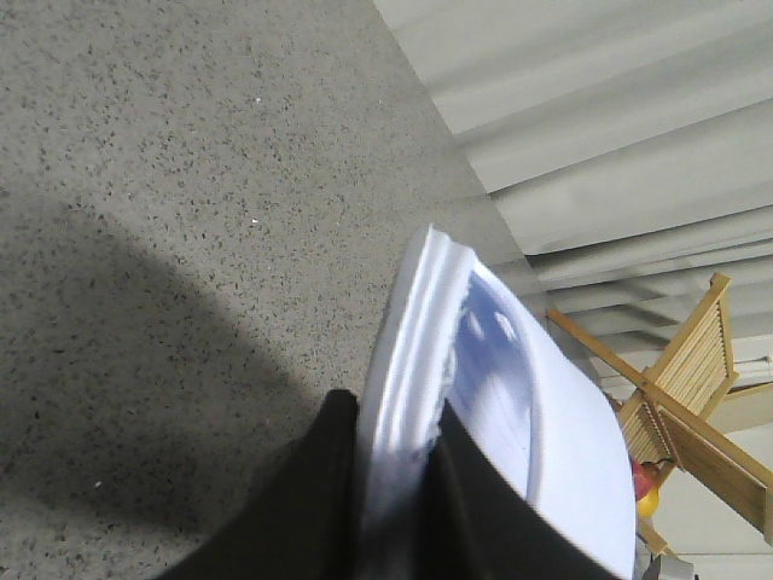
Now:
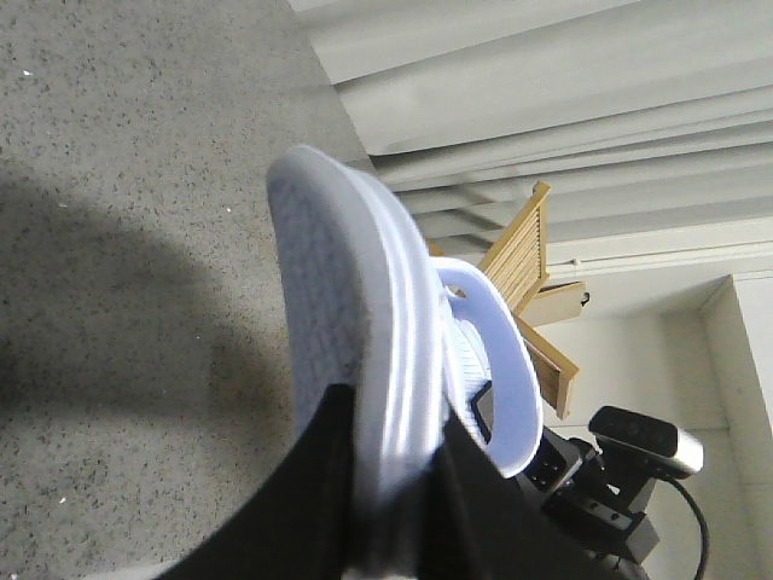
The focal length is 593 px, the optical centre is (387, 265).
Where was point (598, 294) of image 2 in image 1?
out of view
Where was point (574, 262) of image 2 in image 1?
[767, 359]
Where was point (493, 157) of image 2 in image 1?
[659, 250]
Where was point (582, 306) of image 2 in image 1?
out of view
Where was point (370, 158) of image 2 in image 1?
[526, 258]
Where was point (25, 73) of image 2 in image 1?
[254, 221]
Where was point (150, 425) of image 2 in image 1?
hidden
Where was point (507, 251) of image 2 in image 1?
[687, 349]
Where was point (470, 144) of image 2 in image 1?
[632, 238]
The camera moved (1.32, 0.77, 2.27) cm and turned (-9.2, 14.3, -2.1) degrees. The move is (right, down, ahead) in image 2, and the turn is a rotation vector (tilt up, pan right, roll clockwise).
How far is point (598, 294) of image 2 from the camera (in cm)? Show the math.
Match in image 1: out of view, so can't triangulate
Depth ≈ 155.1 cm
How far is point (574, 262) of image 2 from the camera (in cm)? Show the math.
Match in image 1: (767, 359)
Lens distortion: small
Without the rotation = (767, 359) rotated by (9.2, -14.3, 2.1) degrees = (579, 267)
Disparity in x = 579 − 574 = 5 px, too small to triangulate
Depth ≈ 134.5 cm
